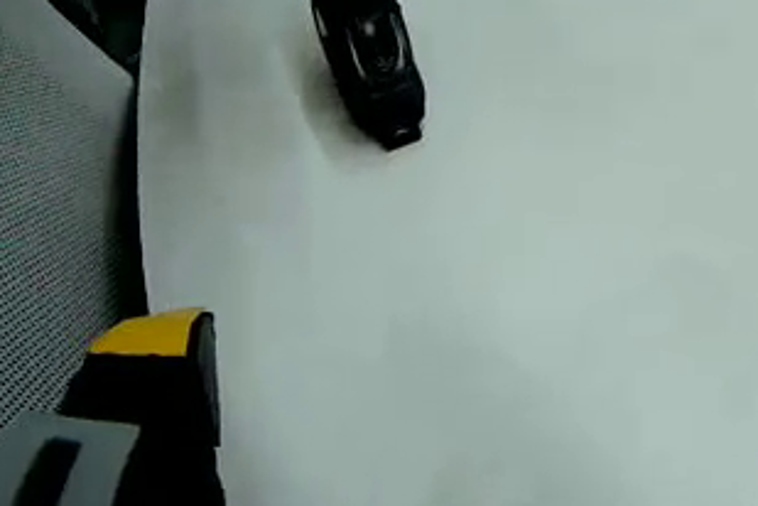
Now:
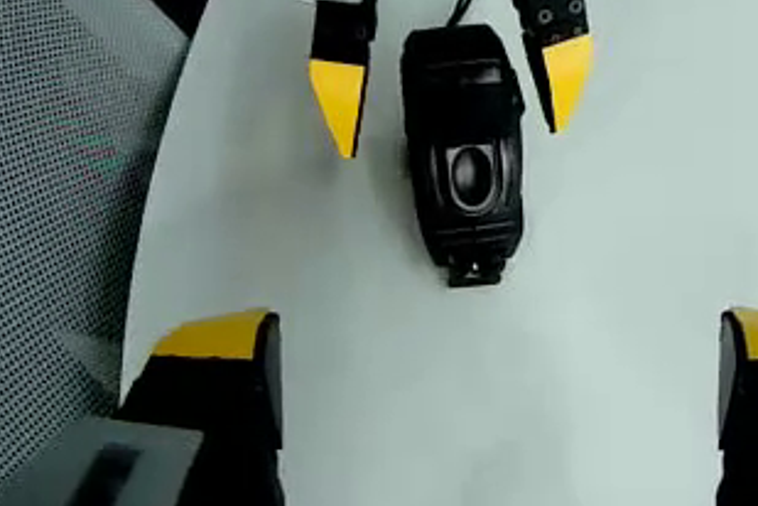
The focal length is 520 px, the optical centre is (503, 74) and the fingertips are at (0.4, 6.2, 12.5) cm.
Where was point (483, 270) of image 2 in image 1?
[408, 130]
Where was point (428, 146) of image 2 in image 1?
[343, 35]
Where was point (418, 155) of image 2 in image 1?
[337, 53]
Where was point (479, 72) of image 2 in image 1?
out of view
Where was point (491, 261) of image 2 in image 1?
[412, 121]
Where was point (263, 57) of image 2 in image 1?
[201, 61]
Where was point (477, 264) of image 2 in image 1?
[399, 124]
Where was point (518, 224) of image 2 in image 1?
[421, 89]
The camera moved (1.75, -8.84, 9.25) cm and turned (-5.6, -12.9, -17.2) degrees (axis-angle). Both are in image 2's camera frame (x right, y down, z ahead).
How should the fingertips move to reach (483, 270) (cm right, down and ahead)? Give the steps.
Same point in image 1: (408, 130)
Lens distortion: small
Without the rotation = (408, 130) rotated by (5.6, 12.9, 17.2) degrees = (520, 66)
Shift in y = 66 - 270 = -204 px
Pixels from centre = 66 - 74 = -8 px
Depth = (focal length · move down - pixels from centre · move ahead) / shift = (520 · (-8.84) - (-8) · 9.25) / (-204) = (-4596.8 - (-74)) / (-204) = -4522.8 / (-204) = 22.2 cm
Right of the camera ≈ -0.9 cm
Down from the camera ≈ 8.8 cm
From the fingertips = (right, down, depth) - fingertips = (-0.9, 8.8, 22.2) - (0.4, 6.2, 12.5) = (-1.3, 2.6, 9.7) cm
Between the fingers? no
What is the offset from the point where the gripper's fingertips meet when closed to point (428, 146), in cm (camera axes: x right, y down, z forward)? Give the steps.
Same point in image 1: (343, 35)
Lens distortion: small
Without the rotation = (343, 35) rotated by (5.6, 12.9, 17.2) degrees = (487, -41)
Shift in y = -41 - 146 = -187 px
Pixels from centre = -41 - 74 = -115 px
Depth = (focal length · move down - pixels from centre · move ahead) / shift = (520 · (-8.84) - (-115) · 9.25) / (-187) = (-4596.8 - (-1063.75)) / (-187) = -3533.05 / (-187) = 18.9 cm
Right of the camera = (x - centre x) · depth / focal length = (428 - 503) · 18.9 / 520 = -2.7 cm
Down from the camera = (y - centre y) · depth / focal length = (146 - 74) · 18.9 / 520 = 2.6 cm
From the fingertips = (right, down, depth) - fingertips = (-2.7, 2.6, 18.9) - (0.4, 6.2, 12.5) = (-3.1, -3.6, 6.4) cm
Between the fingers? no
